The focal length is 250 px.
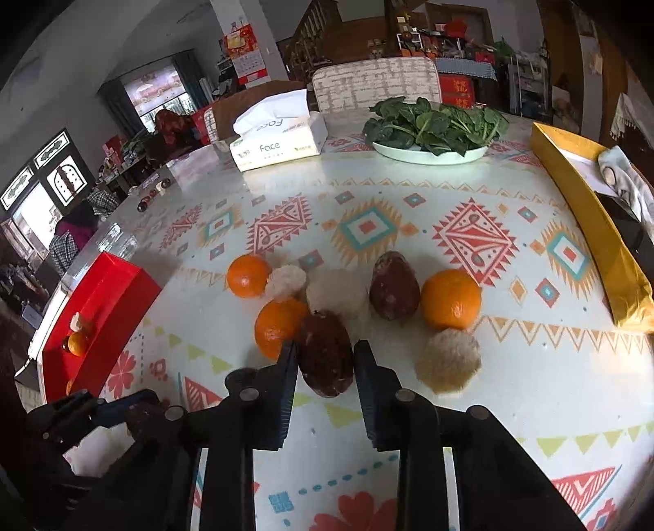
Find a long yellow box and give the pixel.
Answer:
[589,229]

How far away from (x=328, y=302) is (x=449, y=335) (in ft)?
0.207

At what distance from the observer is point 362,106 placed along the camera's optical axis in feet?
2.118

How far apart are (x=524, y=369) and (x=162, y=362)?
255 millimetres

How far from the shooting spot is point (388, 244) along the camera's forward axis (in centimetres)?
18.5

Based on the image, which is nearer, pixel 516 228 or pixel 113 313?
pixel 516 228

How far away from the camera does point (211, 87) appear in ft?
14.275

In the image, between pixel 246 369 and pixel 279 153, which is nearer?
pixel 246 369

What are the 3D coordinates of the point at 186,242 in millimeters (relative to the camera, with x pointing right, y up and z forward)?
(-172, 50, 279)

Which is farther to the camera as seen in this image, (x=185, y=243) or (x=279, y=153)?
(x=279, y=153)

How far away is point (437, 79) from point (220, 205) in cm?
72.8

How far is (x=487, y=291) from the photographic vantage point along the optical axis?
0.137m

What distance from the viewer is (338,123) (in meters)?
0.427

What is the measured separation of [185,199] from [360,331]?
1.345 ft

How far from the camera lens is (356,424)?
0.370 feet

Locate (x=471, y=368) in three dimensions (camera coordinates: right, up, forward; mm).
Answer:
(65, -38, 91)

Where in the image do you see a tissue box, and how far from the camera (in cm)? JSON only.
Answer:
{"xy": [278, 143], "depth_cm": 31.6}

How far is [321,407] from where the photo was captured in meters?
0.123

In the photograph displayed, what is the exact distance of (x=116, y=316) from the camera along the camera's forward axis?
186mm
